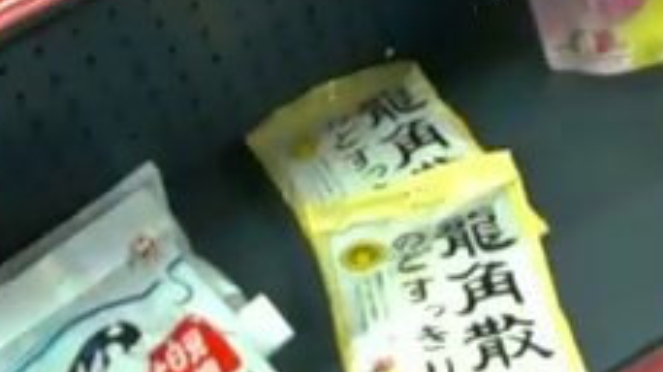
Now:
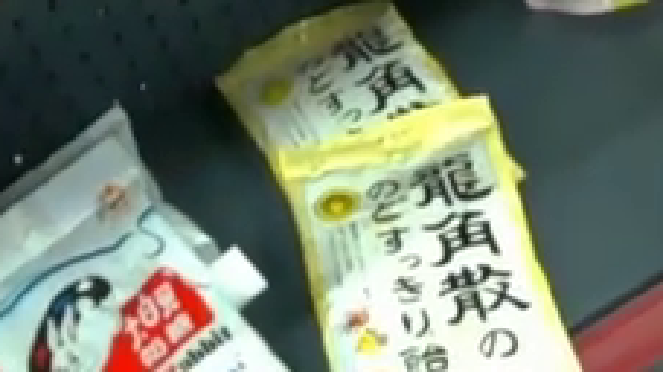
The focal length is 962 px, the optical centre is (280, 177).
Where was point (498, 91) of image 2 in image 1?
[521, 147]
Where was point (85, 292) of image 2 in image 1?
[115, 337]
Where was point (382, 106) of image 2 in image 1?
[407, 161]
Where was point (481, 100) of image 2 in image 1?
[503, 155]
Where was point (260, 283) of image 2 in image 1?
[286, 331]
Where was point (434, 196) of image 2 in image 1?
[458, 247]
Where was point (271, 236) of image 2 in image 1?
[299, 288]
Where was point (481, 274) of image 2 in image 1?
[505, 323]
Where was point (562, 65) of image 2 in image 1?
[583, 123]
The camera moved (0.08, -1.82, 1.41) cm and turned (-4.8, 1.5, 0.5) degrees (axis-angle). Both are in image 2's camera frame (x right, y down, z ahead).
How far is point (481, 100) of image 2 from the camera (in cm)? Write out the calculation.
In image 1: (503, 155)
Lens distortion: small
Without the rotation = (503, 155) rotated by (4.8, -1.5, -0.5) degrees = (477, 73)
Parallax in y = 73 - 100 = -27 px
Pixels from centre = 73 - 177 = -104 px
Depth = (focal length * move down - pixels from centre * move ahead) / parallax = (962 * (-1.82) - (-104) * 1.41) / (-27) = (-1750.84 - (-146.64)) / (-27) = -1604.2 / (-27) = 59.4 cm
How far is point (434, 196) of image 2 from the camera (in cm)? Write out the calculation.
In image 1: (458, 247)
Lens distortion: small
Without the rotation = (458, 247) rotated by (4.8, -1.5, -0.5) degrees = (432, 165)
Parallax in y = 165 - 196 = -31 px
Pixels from centre = 165 - 177 = -12 px
Depth = (focal length * move down - pixels from centre * move ahead) / parallax = (962 * (-1.82) - (-12) * 1.41) / (-31) = (-1750.84 - (-16.92)) / (-31) = -1733.92 / (-31) = 55.9 cm
